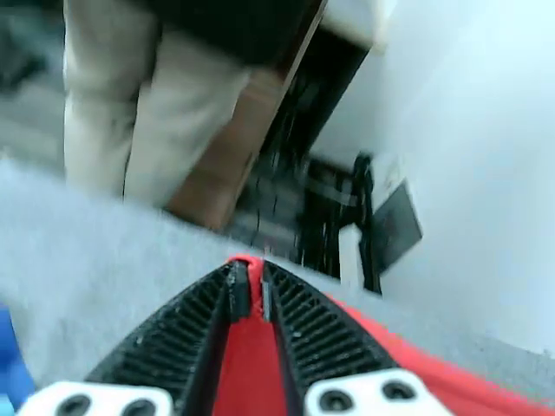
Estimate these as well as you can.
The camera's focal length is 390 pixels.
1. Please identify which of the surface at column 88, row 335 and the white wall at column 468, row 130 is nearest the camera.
surface at column 88, row 335
